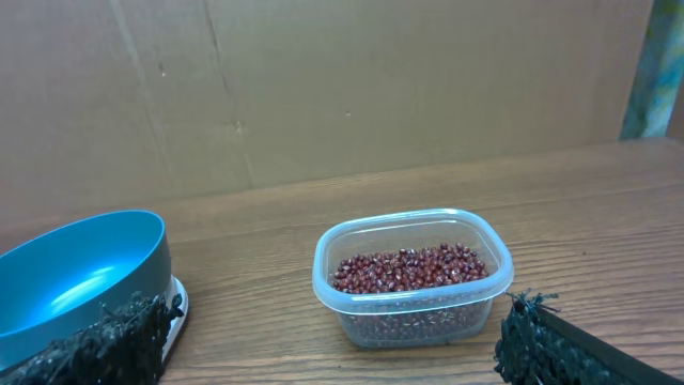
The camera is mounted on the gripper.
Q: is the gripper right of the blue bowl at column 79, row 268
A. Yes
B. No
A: A
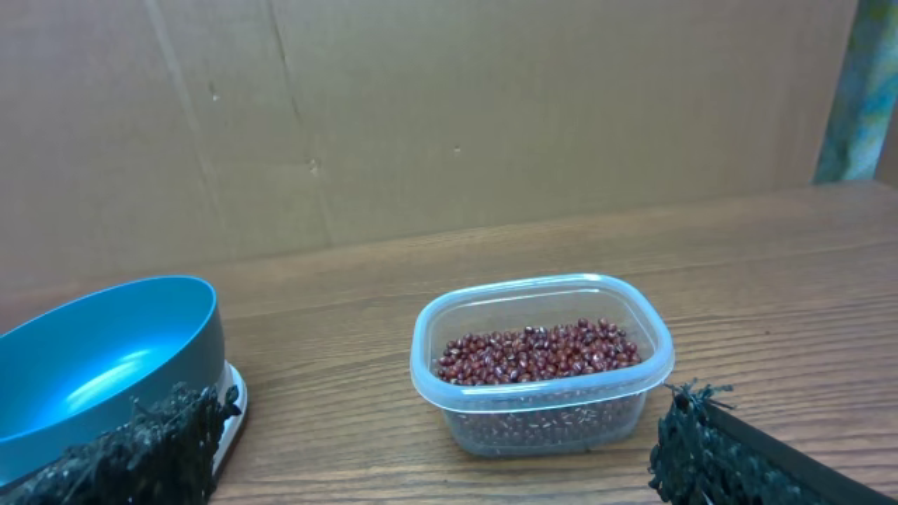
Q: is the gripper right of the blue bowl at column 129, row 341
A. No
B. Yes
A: B
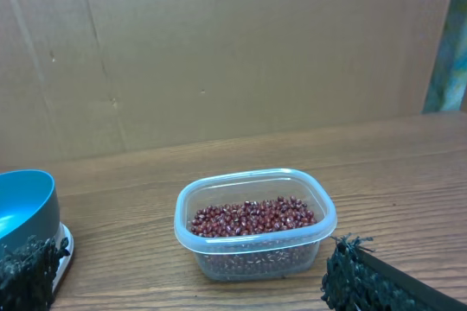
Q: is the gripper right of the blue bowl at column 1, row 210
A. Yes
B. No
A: A
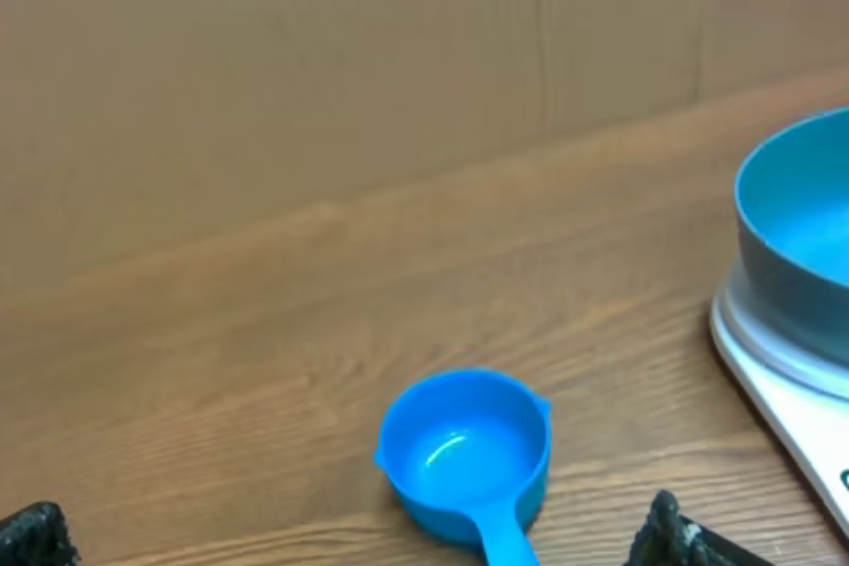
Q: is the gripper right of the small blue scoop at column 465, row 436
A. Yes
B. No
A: B
